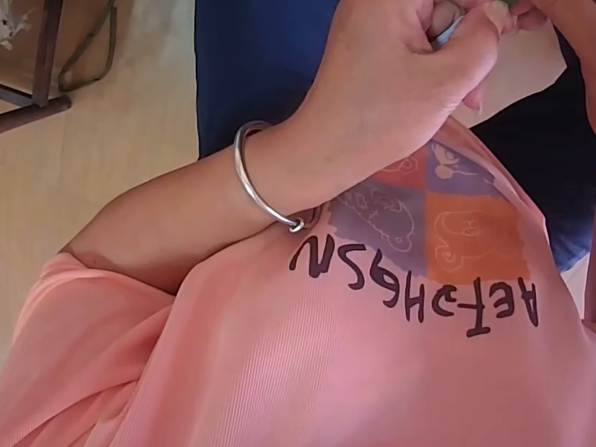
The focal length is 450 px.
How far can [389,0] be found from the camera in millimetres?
151

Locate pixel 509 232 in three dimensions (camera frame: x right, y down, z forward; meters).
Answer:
(0.129, 0.006, 0.248)

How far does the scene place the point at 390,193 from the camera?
0.870ft

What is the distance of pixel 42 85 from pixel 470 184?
74.2 centimetres

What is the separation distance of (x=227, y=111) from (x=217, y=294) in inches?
8.18

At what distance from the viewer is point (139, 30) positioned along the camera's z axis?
0.721 m

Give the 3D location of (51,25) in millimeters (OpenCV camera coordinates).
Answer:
(-416, -342, 622)

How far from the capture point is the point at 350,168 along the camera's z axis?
0.607 ft

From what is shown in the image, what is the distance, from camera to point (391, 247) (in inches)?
9.30

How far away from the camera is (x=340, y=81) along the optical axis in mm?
170

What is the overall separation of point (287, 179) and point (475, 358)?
12.3 centimetres

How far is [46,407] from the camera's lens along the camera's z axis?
152 mm

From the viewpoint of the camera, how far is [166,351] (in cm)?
17.8

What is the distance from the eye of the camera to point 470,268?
0.237 m

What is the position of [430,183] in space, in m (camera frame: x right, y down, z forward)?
(0.086, -0.025, 0.279)
